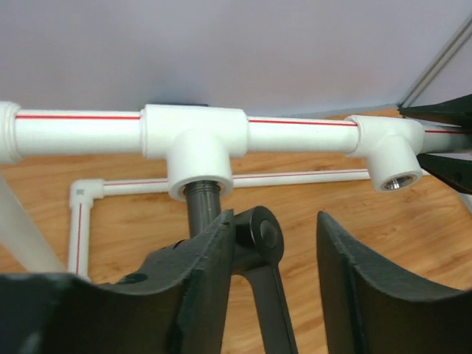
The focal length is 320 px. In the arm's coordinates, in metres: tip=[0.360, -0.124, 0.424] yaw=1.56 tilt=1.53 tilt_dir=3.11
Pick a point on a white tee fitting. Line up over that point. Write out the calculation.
White tee fitting: at (389, 136)
Spot straight below the gripper: (270, 227)
Gap right in the image ≈ 0.095 m
Gap up in the image ≈ 0.096 m
Image right, in the arm's axes = (cos(yaw), sin(yaw)) = (cos(1.56), sin(1.56)) = (0.011, 1.000)
Image up, in the arm's axes = (-sin(yaw), cos(yaw)) = (-1.000, 0.011)
Move = gap right × image right + gap up × image up = 0.095 × (0.011, 1.000) + 0.096 × (-1.000, 0.011) = (-0.095, 0.096) m
Target = tip + move = (0.360, -0.124) + (-0.095, 0.096) = (0.265, -0.028) m
Length of the move = √((-0.095)² + 0.096²) = 0.135 m
Lined up already (within 0.02 m)? 0.135 ≥ 0.02, so no
